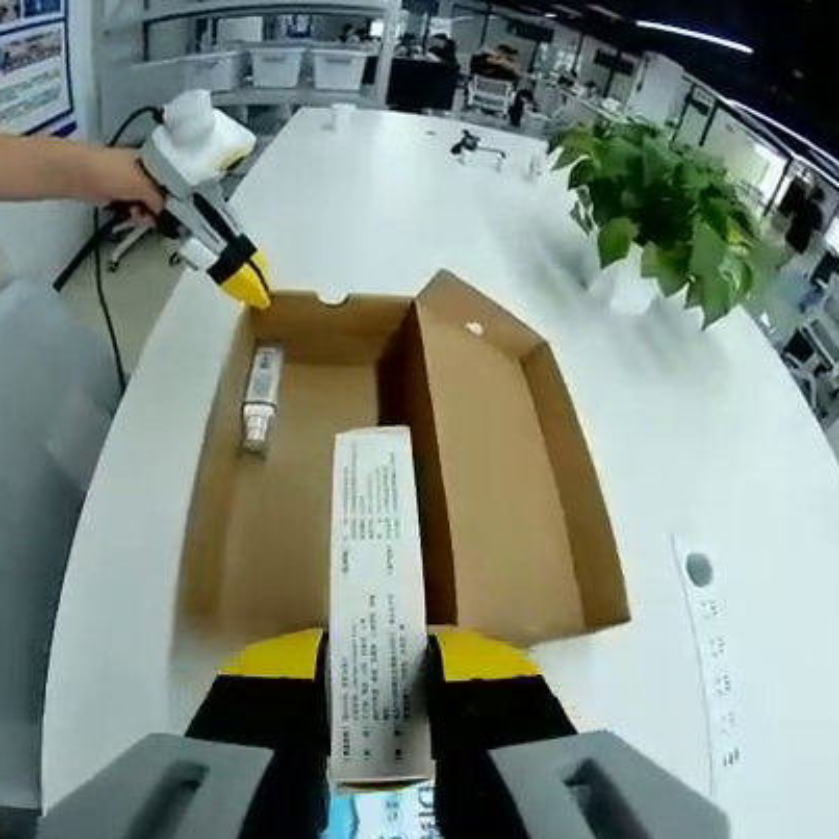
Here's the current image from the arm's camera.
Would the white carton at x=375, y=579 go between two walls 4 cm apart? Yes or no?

yes

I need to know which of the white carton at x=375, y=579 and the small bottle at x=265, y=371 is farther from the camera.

the small bottle

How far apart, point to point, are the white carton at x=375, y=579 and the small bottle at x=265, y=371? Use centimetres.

31.6 cm

